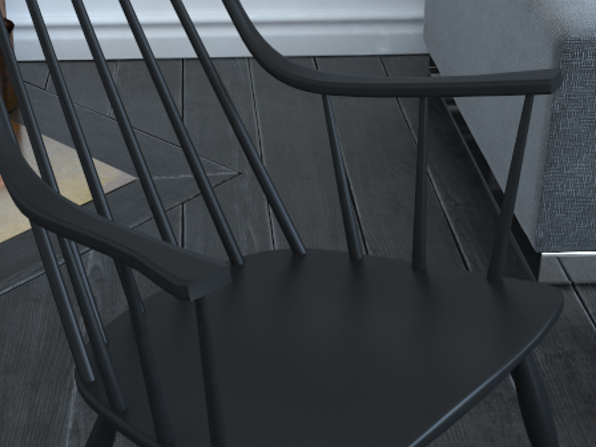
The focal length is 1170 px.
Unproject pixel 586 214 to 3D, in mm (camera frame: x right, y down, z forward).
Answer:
(489, -18, 2055)

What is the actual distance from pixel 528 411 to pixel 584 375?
511 millimetres

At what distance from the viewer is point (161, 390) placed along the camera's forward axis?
116cm

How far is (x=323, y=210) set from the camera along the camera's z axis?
2362 millimetres

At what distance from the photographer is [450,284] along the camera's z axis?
1.45m

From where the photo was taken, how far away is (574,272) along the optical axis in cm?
213

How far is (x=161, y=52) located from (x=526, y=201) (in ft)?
4.15

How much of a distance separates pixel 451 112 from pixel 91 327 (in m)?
1.70

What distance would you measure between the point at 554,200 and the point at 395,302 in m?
0.70

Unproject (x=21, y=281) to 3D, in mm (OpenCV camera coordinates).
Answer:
(-499, 105, 2103)

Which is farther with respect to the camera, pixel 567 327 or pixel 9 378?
pixel 567 327

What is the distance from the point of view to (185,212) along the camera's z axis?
234 centimetres

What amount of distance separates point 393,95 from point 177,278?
1.81 ft

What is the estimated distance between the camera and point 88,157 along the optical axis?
142 centimetres

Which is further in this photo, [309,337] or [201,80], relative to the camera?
[201,80]

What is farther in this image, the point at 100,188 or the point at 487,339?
the point at 100,188

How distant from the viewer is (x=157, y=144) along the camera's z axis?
2602 mm

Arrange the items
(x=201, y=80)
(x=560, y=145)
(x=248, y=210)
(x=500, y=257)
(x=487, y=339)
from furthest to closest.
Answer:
(x=201, y=80), (x=248, y=210), (x=560, y=145), (x=500, y=257), (x=487, y=339)

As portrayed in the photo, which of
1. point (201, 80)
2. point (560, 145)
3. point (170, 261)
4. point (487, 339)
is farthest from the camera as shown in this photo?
point (201, 80)

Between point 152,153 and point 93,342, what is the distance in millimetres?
1368

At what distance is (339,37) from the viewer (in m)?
3.06

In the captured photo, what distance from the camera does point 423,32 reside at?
2.93 metres

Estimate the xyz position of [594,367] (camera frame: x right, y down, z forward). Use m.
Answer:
(0.47, 0.23, 1.94)
